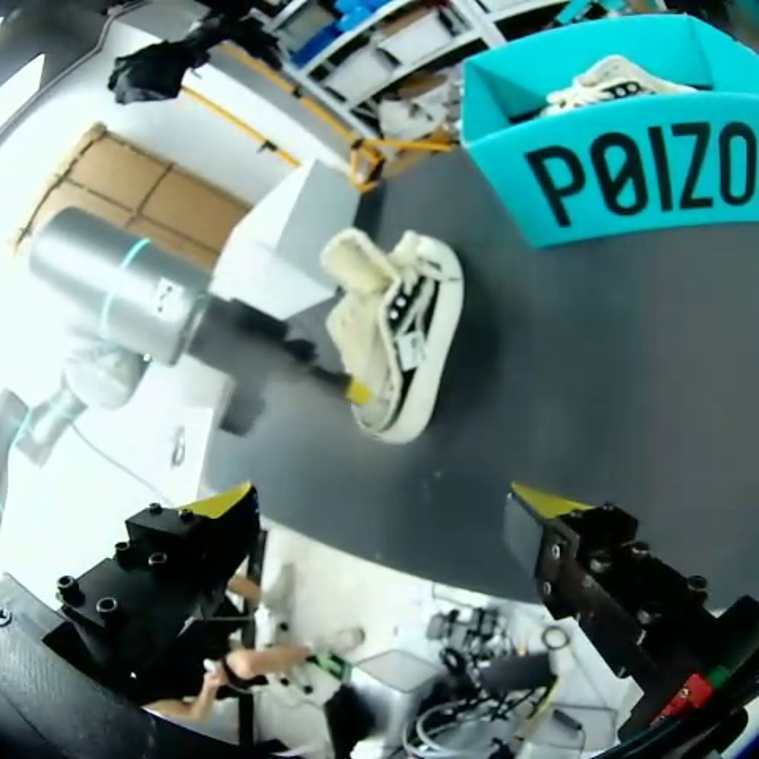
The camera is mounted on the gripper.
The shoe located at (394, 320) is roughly 13.6 centimetres across.
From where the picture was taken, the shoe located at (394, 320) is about 32.6 centimetres away.
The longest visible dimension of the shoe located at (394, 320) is 20.5 centimetres.
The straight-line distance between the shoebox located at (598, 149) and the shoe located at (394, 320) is 25.5 centimetres.
